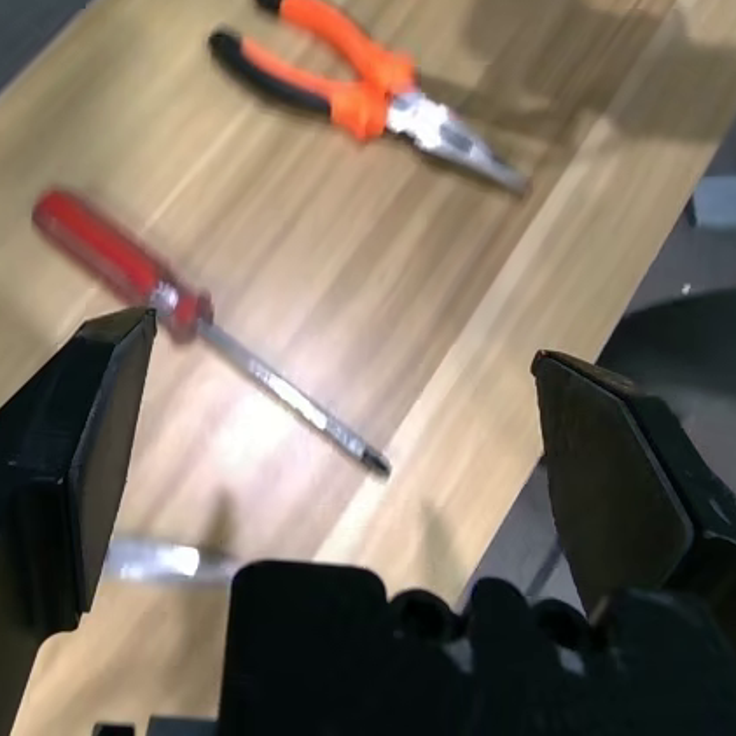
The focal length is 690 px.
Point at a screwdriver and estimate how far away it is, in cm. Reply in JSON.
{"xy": [67, 219], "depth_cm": 28.8}
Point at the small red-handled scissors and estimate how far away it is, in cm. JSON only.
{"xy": [385, 102], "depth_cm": 31.0}
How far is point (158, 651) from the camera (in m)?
0.256
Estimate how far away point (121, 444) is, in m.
0.105
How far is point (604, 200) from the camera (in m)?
0.296
